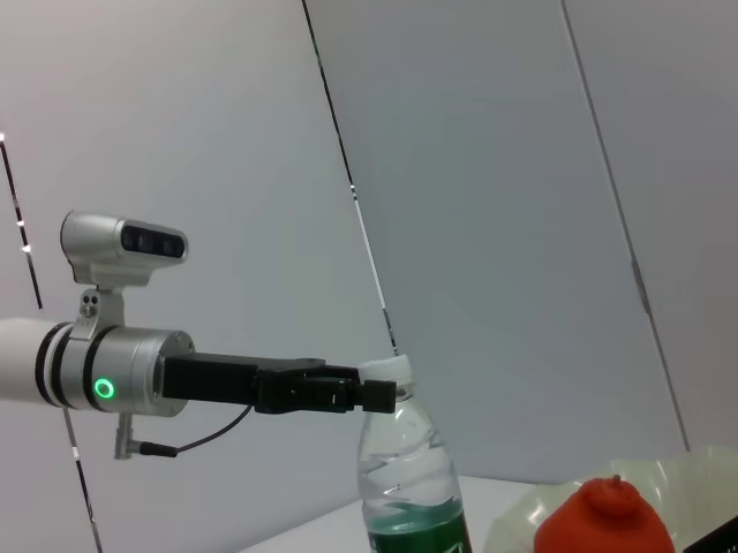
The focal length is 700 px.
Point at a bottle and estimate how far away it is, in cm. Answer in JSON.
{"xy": [408, 483], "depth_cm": 40.7}
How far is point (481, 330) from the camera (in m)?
0.802
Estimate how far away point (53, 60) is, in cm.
80.6
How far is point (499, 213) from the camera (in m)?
0.739
